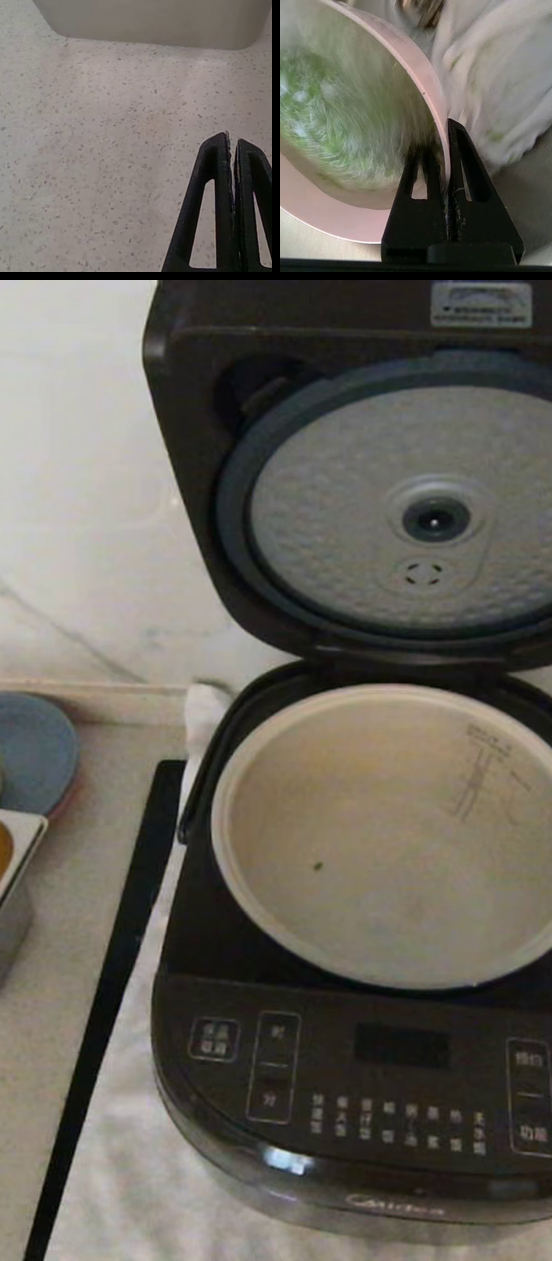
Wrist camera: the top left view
So which is further, the surface at column 48, row 54 or the corn tray seen at column 151, row 8?
A: the surface at column 48, row 54
B: the corn tray seen at column 151, row 8
=> A
So which is further, the surface at column 25, row 67 or the surface at column 227, row 17?
A: the surface at column 25, row 67
B: the surface at column 227, row 17
=> A
So which is further, the surface at column 109, row 129 or the surface at column 48, row 48?
A: the surface at column 109, row 129
B: the surface at column 48, row 48
=> B
Depth of the surface at column 172, row 69 from the viewer?
A: 69.7 cm
B: 35.6 cm
=> B
Could you estimate how far the surface at column 19, row 152 is from the camera?
A: 33.1 cm
B: 47.1 cm
=> A
The corn tray seen at column 151, row 8 to the surface at column 25, row 67, how far?
A: 25.7 cm
B: 3.4 cm
C: 6.7 cm
D: 13.1 cm
=> D
What's the length of the vector from the surface at column 227, row 17 to the surface at column 109, row 129?
A: 18.4 cm
B: 13.0 cm
=> B
